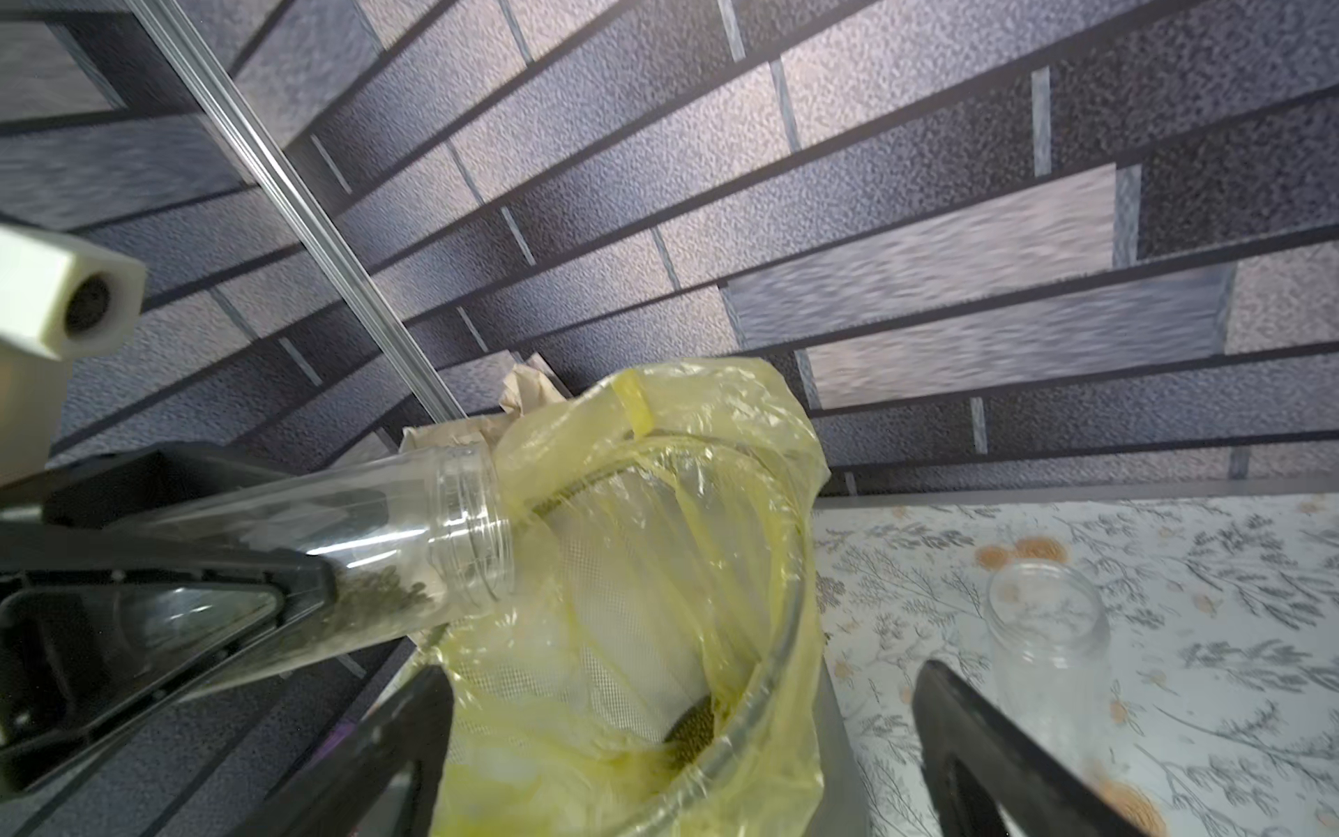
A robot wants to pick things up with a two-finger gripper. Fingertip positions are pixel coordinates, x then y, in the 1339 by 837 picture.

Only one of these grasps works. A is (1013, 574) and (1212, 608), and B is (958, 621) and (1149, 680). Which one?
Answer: B

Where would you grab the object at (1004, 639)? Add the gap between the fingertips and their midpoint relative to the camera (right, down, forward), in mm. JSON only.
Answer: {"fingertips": [[967, 619], [1137, 654]], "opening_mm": 76, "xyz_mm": [210, 113, 266]}

